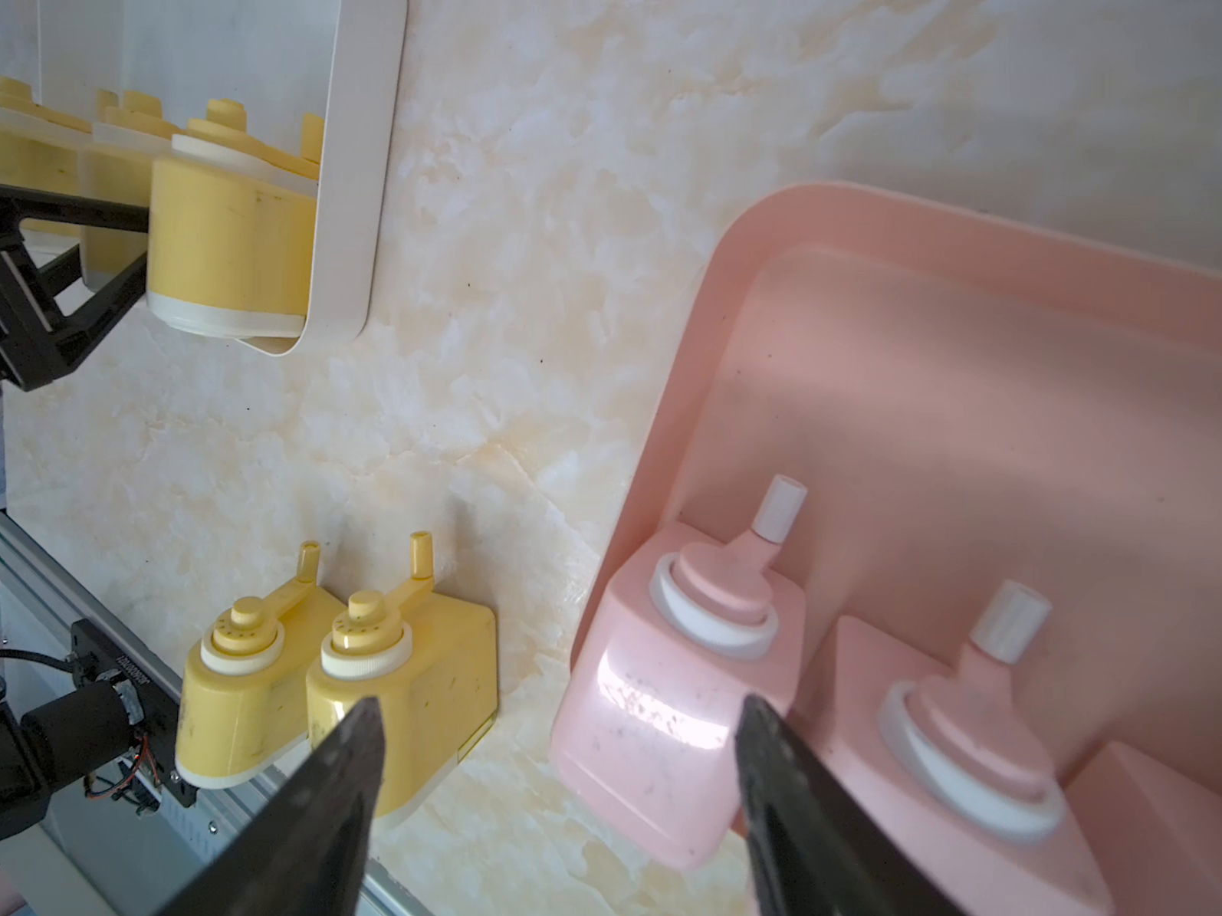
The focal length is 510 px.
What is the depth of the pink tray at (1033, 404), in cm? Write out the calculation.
Actual size ≈ 12.1 cm
Edge pixels: (954, 653), (1050, 233)
Size in pixels = √((1050 − 954)² + (653 − 233)²) = 431 px
Depth = focal length × actual size ÷ size in pixels = 510 × 12.1 ÷ 431 = 14.3 cm
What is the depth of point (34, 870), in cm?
57.6
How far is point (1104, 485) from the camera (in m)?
0.147
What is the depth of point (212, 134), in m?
0.203
